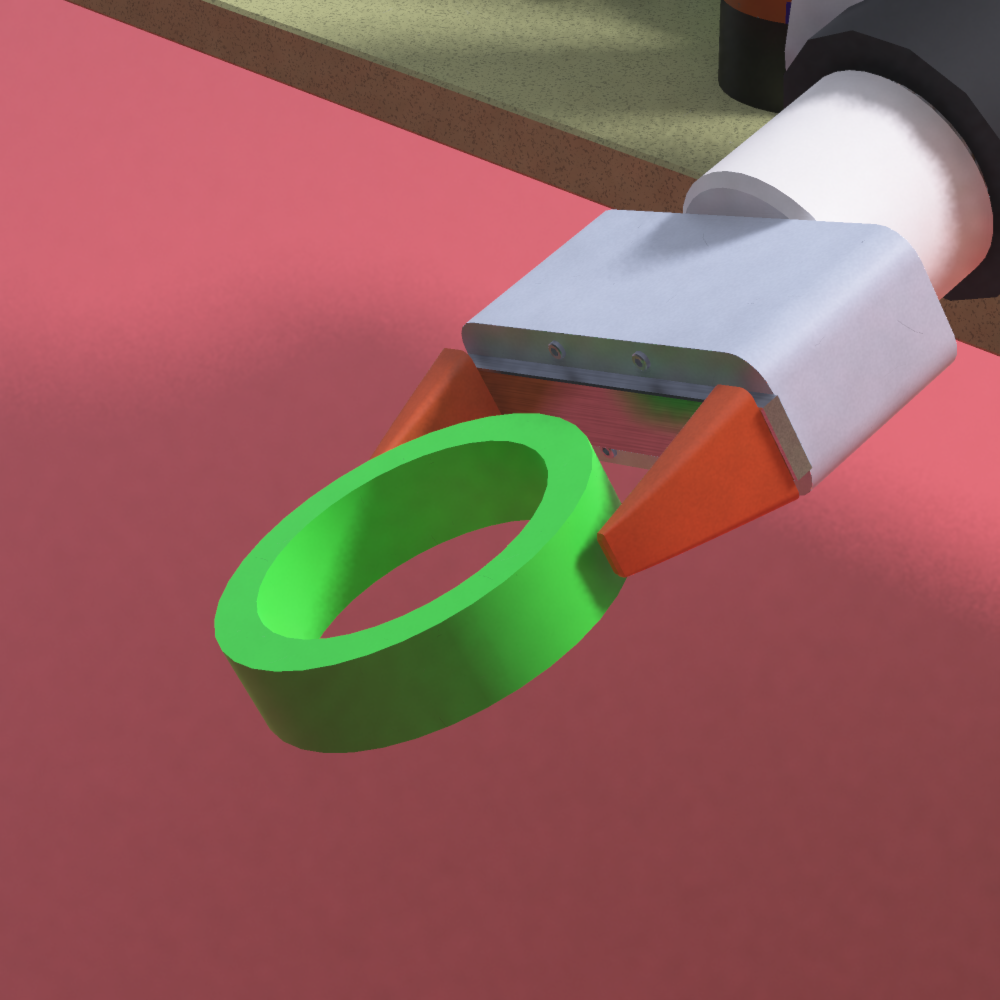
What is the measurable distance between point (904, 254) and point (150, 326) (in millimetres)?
1990

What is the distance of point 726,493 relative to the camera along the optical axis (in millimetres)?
622

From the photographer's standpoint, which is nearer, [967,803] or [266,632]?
[266,632]

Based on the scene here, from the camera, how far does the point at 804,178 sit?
67.7 cm

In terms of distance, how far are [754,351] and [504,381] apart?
0.10m

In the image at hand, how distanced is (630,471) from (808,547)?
190mm

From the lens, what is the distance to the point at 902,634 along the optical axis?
208.7cm

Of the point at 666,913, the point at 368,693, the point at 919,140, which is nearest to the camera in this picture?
the point at 368,693

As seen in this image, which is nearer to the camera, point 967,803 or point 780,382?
point 780,382

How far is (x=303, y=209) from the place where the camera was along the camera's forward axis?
283.2 centimetres

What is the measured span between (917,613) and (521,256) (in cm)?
75.2

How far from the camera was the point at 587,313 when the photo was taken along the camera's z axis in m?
0.68

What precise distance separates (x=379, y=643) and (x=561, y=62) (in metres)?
0.67

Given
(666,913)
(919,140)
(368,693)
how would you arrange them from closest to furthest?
1. (368,693)
2. (919,140)
3. (666,913)

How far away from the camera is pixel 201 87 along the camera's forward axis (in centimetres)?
315.3

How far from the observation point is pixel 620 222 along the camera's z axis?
2.369 feet

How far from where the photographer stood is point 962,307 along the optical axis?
3.384 ft

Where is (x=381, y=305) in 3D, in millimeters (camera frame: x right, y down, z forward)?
(-113, -185, 2622)

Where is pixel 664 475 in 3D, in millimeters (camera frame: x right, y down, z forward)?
(37, -5, 615)

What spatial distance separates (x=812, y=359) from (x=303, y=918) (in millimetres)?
1211

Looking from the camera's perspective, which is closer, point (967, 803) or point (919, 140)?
point (919, 140)

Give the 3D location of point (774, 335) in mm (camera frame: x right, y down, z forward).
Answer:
(62, -37, 628)

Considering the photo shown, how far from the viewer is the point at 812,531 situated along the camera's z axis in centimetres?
222.9
